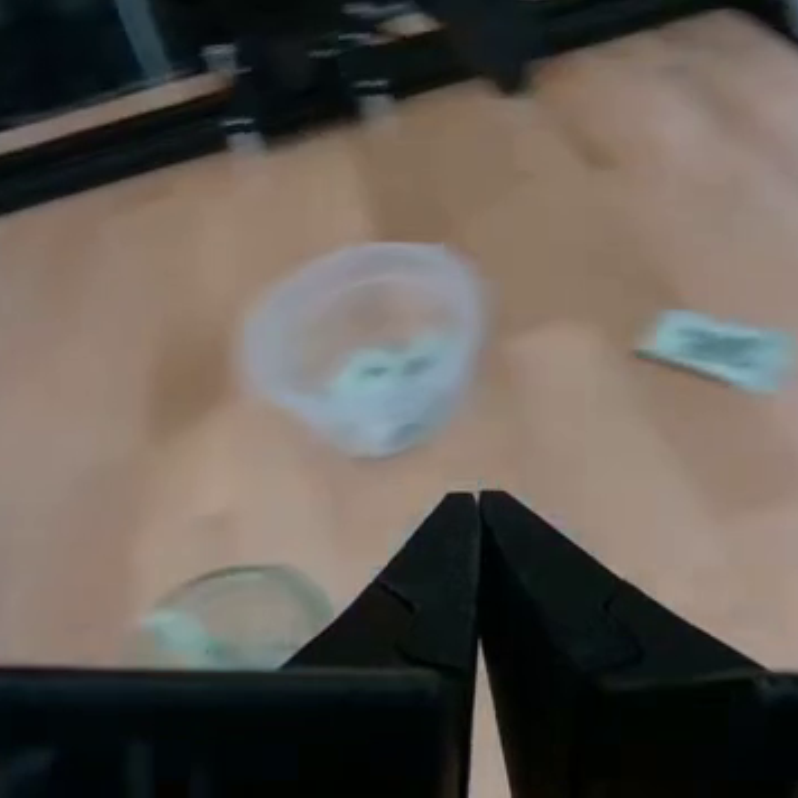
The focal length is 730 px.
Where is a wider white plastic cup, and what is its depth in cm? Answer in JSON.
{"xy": [368, 328], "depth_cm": 36.6}
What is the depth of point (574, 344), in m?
0.351
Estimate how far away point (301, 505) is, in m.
0.317
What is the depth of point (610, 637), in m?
0.064
